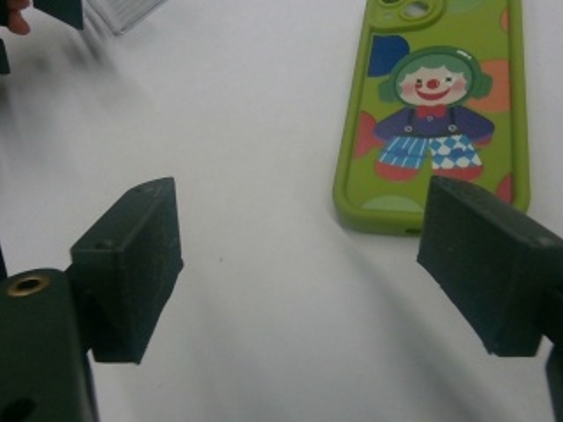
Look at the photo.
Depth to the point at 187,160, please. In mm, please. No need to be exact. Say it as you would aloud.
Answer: two hundred twenty-one millimetres
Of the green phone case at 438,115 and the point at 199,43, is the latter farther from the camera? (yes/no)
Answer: yes
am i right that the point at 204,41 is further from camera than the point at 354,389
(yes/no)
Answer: yes
